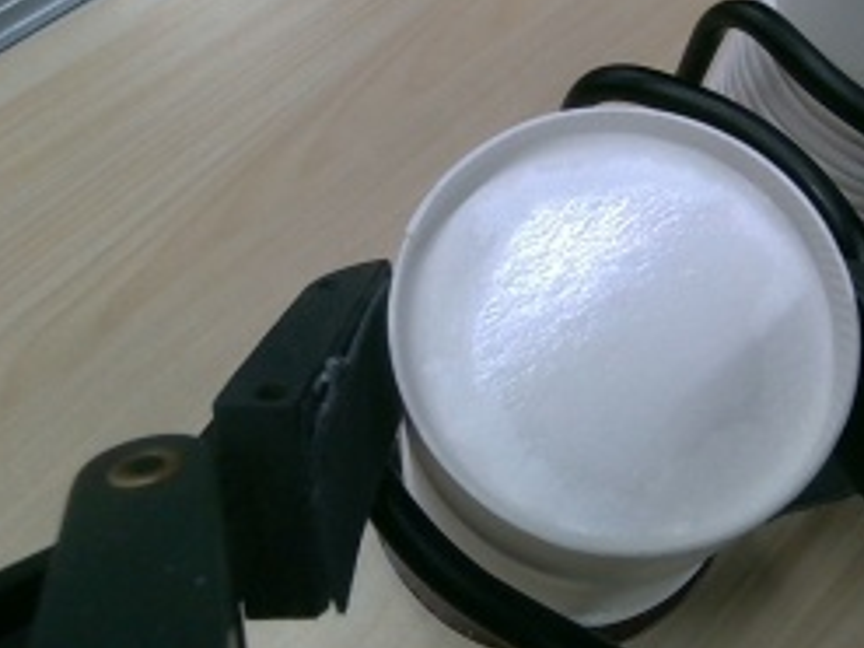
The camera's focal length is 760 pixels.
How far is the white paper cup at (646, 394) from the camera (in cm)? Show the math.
Actual size ~ 4.9 cm
Edges: (465, 163), (750, 526)
Apparent size = sqrt((750 - 465)**2 + (526 - 163)**2) = 462 px
Distance = focal length * actual size / apparent size = 760 * 4.9 / 462 = 8.1 cm
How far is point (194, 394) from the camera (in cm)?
23.1
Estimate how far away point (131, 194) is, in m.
0.256
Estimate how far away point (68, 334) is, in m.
0.235
